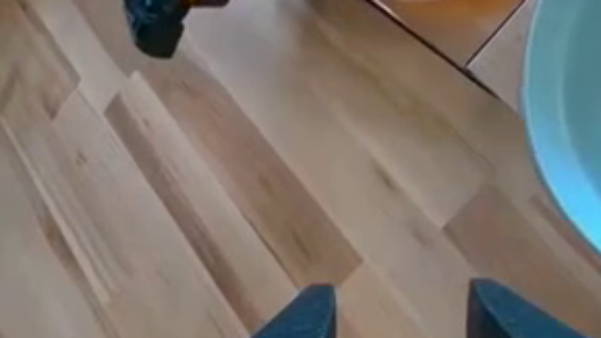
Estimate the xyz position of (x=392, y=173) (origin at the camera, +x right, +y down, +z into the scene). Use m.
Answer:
(0.053, 0.002, 0.379)

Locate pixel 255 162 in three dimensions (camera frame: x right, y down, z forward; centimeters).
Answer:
(-2.8, -0.4, 43.3)

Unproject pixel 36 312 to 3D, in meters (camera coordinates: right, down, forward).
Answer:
(-0.204, 0.111, 0.526)

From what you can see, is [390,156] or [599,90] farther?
[390,156]

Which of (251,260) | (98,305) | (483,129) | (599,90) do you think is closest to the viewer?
(599,90)

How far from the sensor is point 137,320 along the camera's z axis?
0.467 meters

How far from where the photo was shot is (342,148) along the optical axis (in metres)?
0.399

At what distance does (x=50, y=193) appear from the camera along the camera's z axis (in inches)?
21.13

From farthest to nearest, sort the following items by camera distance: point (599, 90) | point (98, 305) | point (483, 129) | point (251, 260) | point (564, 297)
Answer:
1. point (98, 305)
2. point (251, 260)
3. point (483, 129)
4. point (564, 297)
5. point (599, 90)

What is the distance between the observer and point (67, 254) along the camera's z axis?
0.516 meters

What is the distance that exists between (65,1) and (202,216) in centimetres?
23.7

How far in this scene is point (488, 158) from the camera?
0.350 meters

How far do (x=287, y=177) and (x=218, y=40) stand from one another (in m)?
0.114

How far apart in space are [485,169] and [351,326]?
117 millimetres

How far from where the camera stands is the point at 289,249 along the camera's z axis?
0.409 metres

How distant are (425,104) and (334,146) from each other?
2.41 inches

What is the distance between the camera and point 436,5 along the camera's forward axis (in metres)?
0.379

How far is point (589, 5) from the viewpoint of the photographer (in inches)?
10.65

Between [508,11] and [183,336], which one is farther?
[183,336]

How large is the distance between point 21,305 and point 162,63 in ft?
0.736

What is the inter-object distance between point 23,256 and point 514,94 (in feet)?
1.353

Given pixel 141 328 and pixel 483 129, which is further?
pixel 141 328

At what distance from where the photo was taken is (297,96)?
0.422 meters
